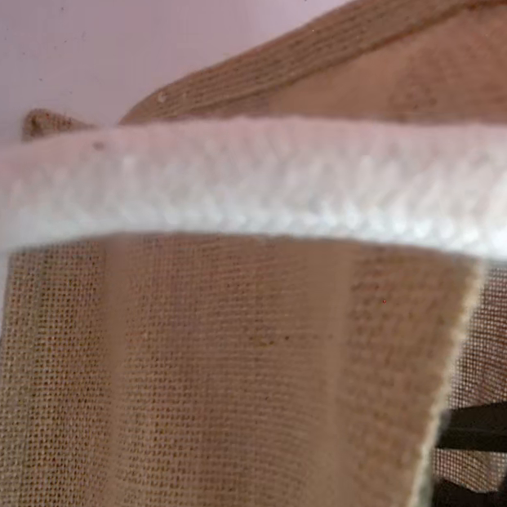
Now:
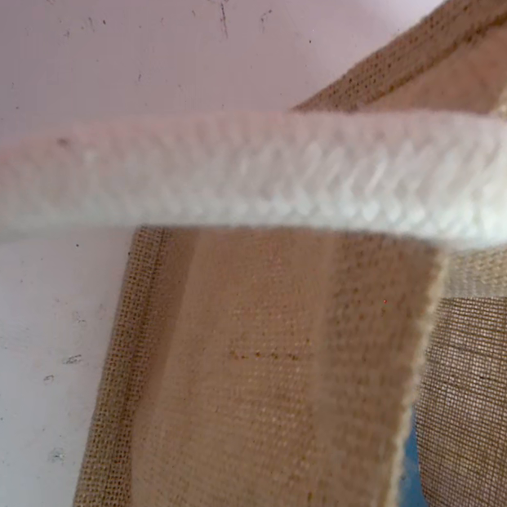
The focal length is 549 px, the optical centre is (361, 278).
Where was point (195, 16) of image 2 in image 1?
out of view
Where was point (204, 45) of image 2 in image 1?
out of view
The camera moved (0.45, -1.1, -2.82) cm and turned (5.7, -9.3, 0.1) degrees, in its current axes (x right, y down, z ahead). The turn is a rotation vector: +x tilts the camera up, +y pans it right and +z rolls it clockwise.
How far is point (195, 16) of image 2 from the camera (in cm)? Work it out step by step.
Same point in image 1: out of view, so can't triangulate
Estimated depth ≈ 28.7 cm
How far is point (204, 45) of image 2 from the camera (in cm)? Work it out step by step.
Same point in image 1: out of view, so can't triangulate
Estimated depth ≈ 29.0 cm
